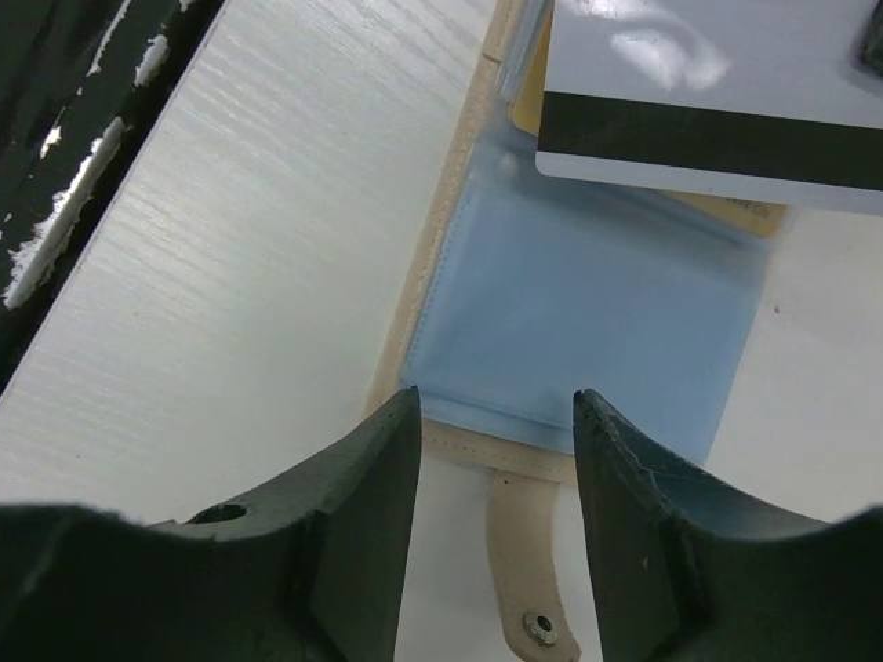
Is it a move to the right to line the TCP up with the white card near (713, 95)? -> Yes.
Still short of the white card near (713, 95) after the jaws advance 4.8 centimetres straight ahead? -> No.
